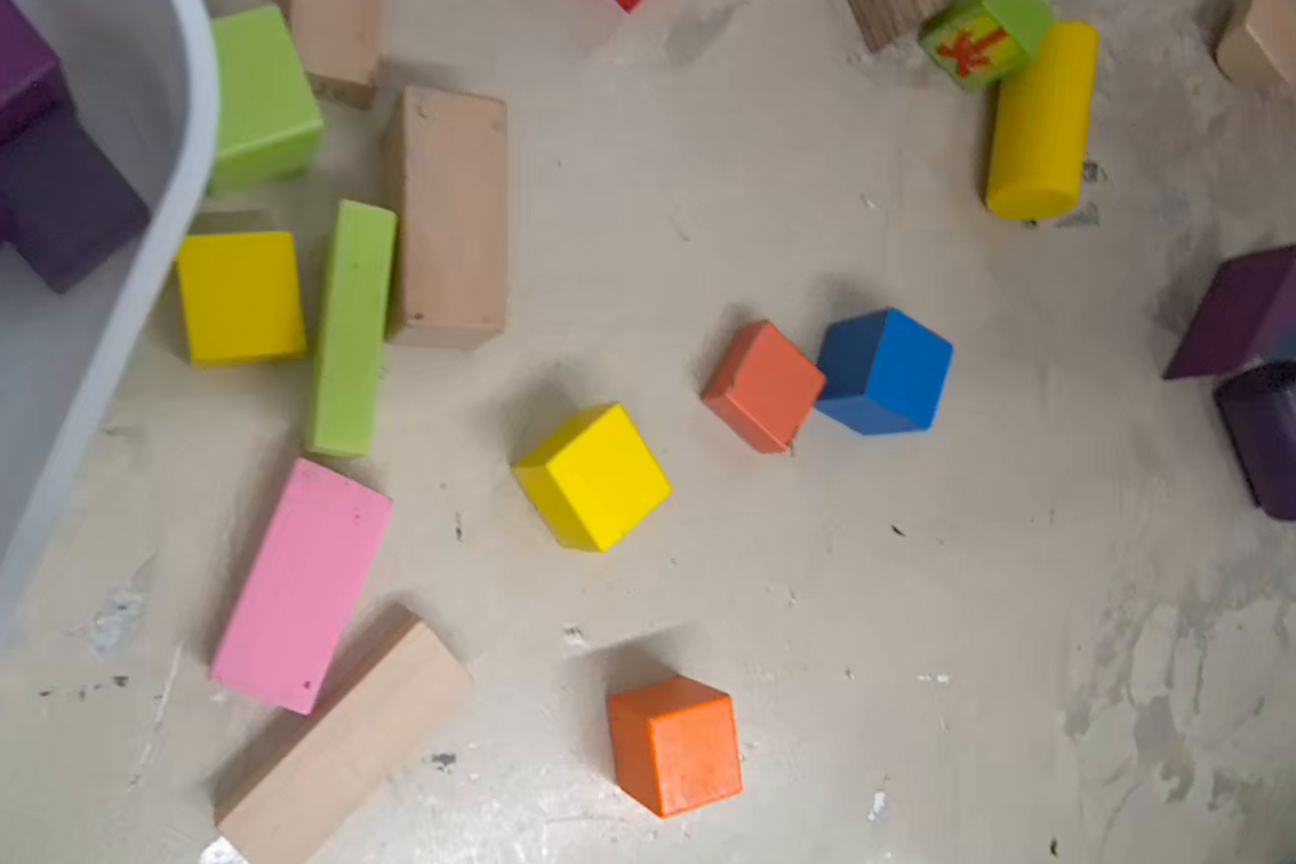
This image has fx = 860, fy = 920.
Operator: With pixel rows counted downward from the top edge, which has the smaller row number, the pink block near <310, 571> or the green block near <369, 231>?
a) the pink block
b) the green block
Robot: b
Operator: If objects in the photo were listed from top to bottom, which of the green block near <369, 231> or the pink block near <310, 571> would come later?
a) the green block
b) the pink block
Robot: b
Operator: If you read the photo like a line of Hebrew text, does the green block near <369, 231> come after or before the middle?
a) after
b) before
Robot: a
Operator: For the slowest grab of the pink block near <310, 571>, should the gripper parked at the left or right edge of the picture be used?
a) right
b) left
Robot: a
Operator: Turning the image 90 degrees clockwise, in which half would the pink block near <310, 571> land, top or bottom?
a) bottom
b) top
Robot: b
